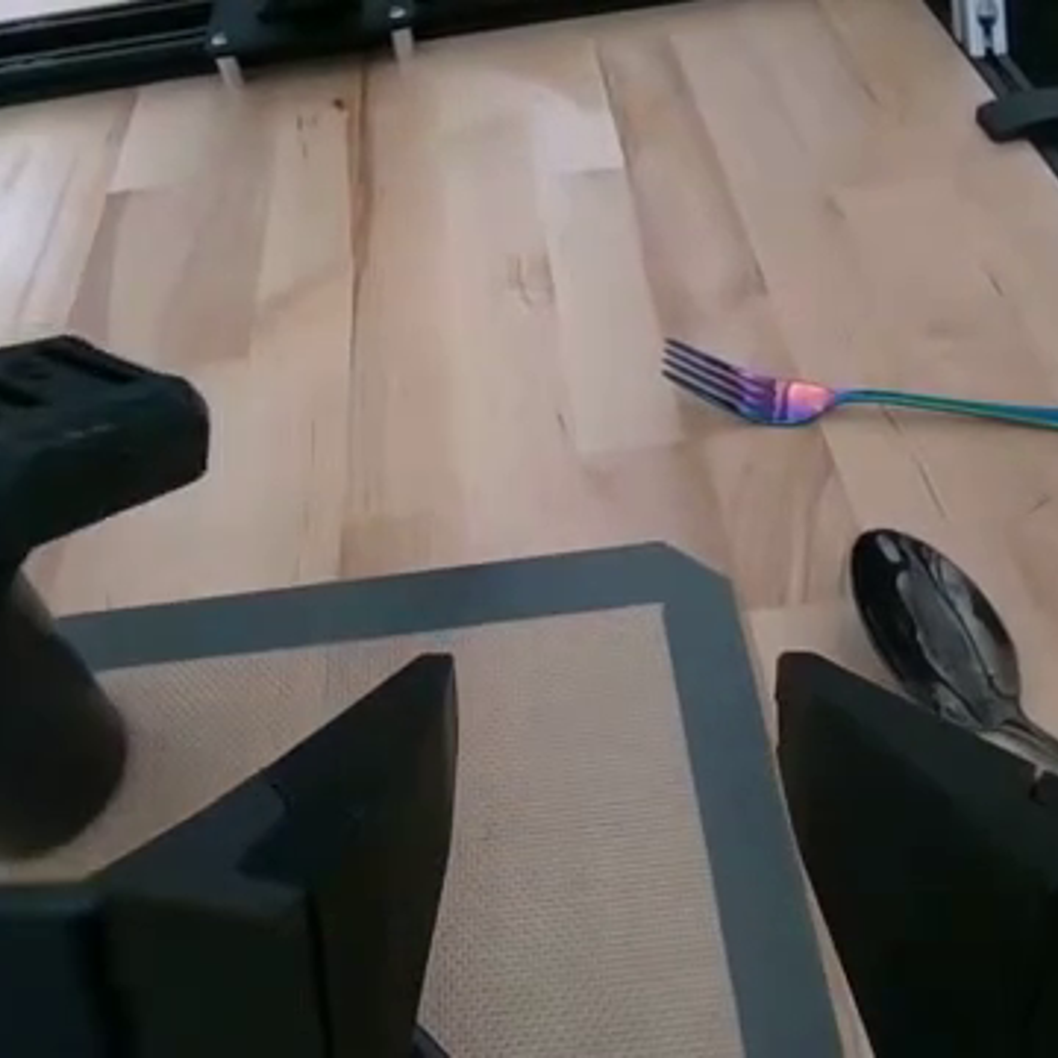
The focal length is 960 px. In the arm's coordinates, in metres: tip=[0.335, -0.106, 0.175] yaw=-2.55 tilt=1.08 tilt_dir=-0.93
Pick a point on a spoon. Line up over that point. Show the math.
Spoon: at (941, 636)
Spot straight below the gripper: below the image
Gap right in the image ≈ 0.099 m
Gap up in the image ≈ 0.110 m
Image right, in the arm's axes = (cos(yaw), sin(yaw)) = (cos(-2.55), sin(-2.55)) = (-0.830, -0.558)
Image up, in the arm's axes = (-sin(yaw), cos(yaw)) = (0.558, -0.830)
Move = gap right * image right + gap up * image up = 0.099 * (-0.830, -0.558) + 0.110 * (0.558, -0.830) = (-0.021, -0.147) m
Target = tip + move = (0.335, -0.106) + (-0.021, -0.147) = (0.314, -0.253) m
Distance to move = sqrt((-0.021)^2 + (-0.147)^2) = 0.148 m
Lined up before moving (within 0.02 m)? 0.148 >= 0.02, so no
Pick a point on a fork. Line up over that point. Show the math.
Fork: at (800, 401)
Spot straight below the gripper: below the image
Gap right in the image ≈ 0.079 m
Gap up in the image ≈ 0.229 m
Image right, in the arm's axes = (cos(yaw), sin(yaw)) = (cos(-2.55), sin(-2.55)) = (-0.830, -0.558)
Image up, in the arm's axes = (-sin(yaw), cos(yaw)) = (0.558, -0.830)
Move = gap right * image right + gap up * image up = 0.079 * (-0.830, -0.558) + 0.229 * (0.558, -0.830) = (0.062, -0.234) m
Target = tip + move = (0.335, -0.106) + (0.062, -0.234) = (0.397, -0.340) m
Distance to move = sqrt(0.062^2 + (-0.234)^2) = 0.242 m
Lined up before moving (within 0.02 m)? 0.242 >= 0.02, so no
